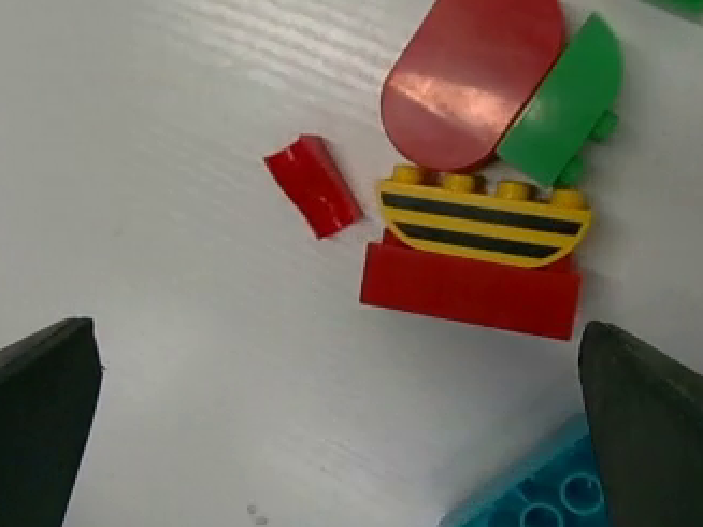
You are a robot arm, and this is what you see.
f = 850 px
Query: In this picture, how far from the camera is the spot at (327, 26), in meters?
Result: Looks like 0.279m.
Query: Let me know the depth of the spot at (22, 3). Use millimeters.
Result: About 305mm.
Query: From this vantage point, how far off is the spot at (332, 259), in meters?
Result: Roughly 0.289m from the viewpoint.
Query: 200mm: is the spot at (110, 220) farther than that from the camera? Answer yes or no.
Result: yes
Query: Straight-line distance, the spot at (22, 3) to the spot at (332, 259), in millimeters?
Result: roughly 148mm
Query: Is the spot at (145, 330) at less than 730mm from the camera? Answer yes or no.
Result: yes
